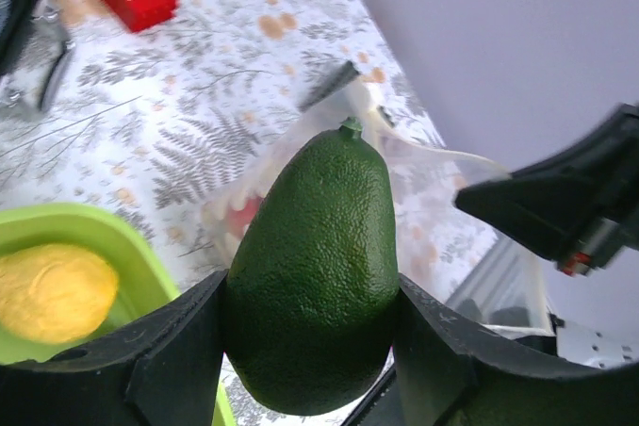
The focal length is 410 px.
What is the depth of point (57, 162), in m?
0.359
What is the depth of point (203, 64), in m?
0.483
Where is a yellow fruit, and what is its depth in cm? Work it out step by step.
Position in the image: (43, 287)
Edges: (45, 245), (45, 342)
Size in the image = 342 − 245 = 97 px
True size ≈ 6.7 cm
Distance = focal length × true size ÷ size in the image = 410 × 6.7 ÷ 97 = 28.3 cm
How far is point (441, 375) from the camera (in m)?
0.089
